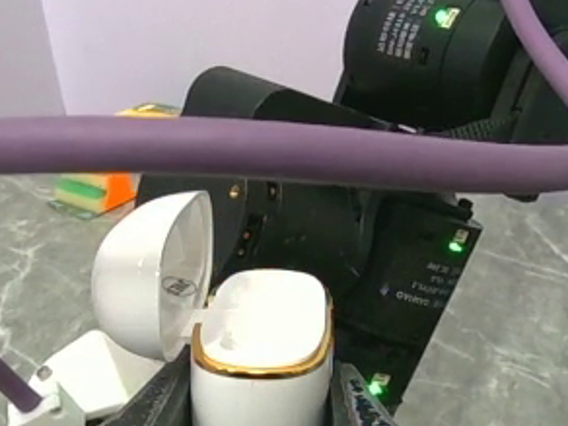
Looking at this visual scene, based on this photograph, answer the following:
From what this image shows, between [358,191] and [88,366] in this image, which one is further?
[88,366]

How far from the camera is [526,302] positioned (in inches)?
22.96

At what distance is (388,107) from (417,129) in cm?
1.3

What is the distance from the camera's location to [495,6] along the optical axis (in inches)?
9.25

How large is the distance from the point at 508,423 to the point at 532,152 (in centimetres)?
39.0

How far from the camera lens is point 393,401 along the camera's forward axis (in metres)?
0.273

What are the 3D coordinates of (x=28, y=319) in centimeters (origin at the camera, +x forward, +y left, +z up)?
(61.5, 20.7, -8.7)

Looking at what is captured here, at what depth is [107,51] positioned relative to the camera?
971mm

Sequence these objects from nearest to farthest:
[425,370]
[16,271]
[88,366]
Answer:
[88,366]
[425,370]
[16,271]

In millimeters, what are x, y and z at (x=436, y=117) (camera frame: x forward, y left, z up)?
(251, -50, 31)

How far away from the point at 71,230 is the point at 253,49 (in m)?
0.290

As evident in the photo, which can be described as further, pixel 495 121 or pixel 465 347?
pixel 465 347

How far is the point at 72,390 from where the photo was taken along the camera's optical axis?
255 millimetres

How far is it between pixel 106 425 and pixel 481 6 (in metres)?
0.183

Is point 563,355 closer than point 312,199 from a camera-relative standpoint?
No

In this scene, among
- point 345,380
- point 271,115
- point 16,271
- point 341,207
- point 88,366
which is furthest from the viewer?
point 16,271

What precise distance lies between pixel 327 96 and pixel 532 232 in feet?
0.931

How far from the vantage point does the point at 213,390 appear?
113 millimetres

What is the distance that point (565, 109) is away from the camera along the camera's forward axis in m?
0.239

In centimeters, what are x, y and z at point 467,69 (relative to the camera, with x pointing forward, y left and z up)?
(23.5, -5.6, 4.3)

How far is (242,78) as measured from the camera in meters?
0.215

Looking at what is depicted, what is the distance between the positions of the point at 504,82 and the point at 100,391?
6.45 inches

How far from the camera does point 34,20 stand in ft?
3.219
